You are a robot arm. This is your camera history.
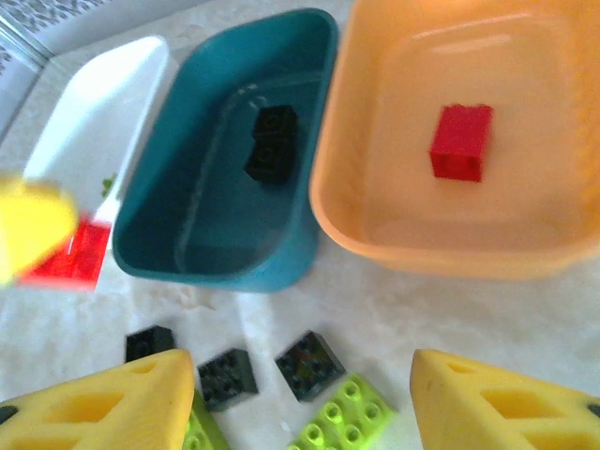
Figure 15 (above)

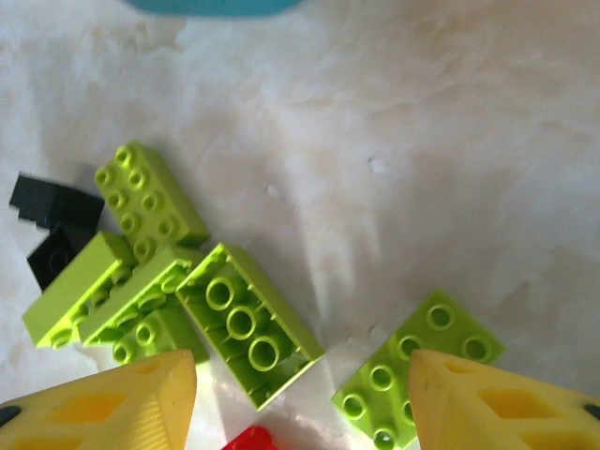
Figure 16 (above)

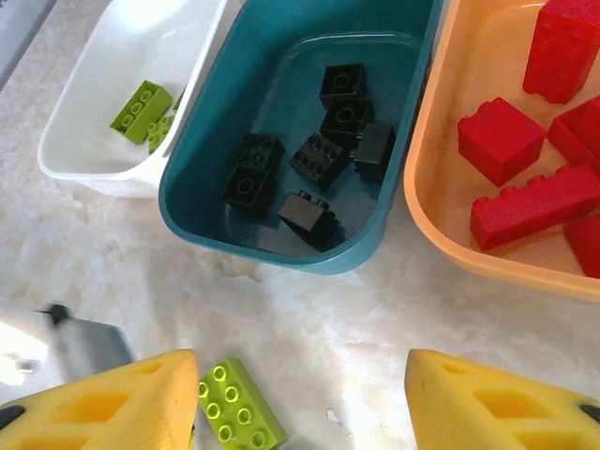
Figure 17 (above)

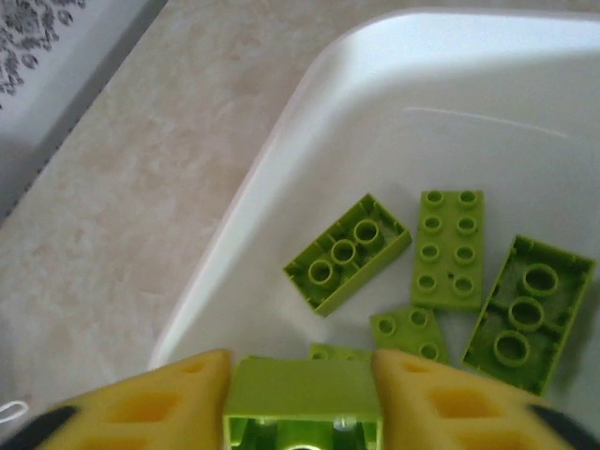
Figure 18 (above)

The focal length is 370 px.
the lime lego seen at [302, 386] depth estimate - 80 mm
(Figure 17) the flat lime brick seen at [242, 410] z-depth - 228 mm
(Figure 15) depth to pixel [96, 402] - 71 mm
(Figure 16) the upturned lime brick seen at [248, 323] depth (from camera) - 158 mm
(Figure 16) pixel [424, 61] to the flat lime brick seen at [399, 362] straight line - 130 mm
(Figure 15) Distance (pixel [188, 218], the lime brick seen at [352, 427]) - 229 mm
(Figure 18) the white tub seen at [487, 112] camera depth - 203 mm
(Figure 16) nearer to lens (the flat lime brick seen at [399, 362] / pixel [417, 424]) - pixel [417, 424]
